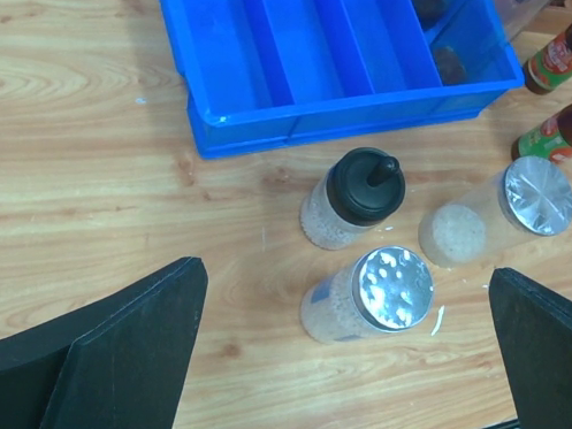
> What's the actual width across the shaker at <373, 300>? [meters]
0.052 m.
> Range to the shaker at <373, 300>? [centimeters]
32.8 cm.
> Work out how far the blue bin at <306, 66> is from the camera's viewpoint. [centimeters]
54.0 cm.
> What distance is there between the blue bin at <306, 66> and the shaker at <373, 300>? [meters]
0.308 m.
